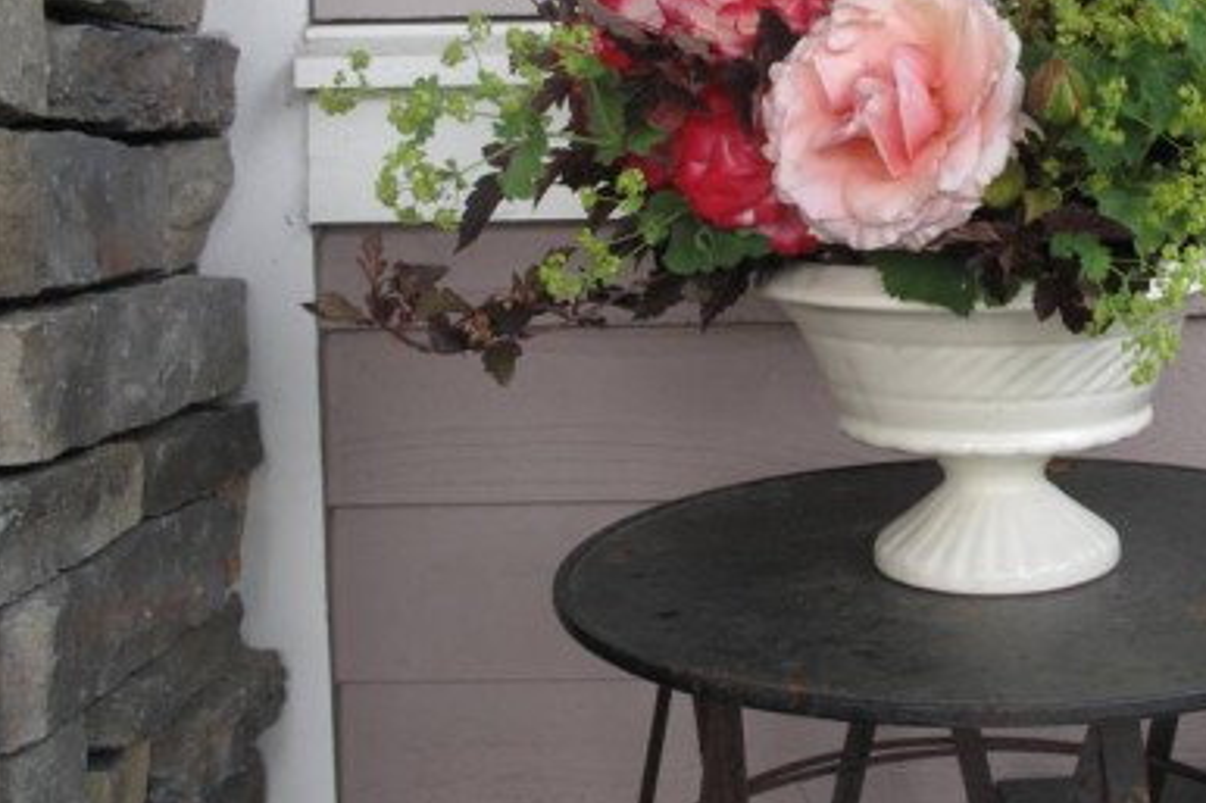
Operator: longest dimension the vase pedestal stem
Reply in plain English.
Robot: In the real world, the longest dimension of the vase pedestal stem is about 116mm.
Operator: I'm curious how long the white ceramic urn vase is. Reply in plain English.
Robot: In the real world, the longest dimension of the white ceramic urn vase is about 195mm.
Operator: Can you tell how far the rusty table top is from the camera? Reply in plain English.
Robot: The rusty table top lies at roughly 1003mm from the camera.
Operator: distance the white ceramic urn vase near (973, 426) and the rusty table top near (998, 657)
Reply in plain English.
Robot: As the crow flies, the white ceramic urn vase near (973, 426) to the rusty table top near (998, 657) is 109mm.
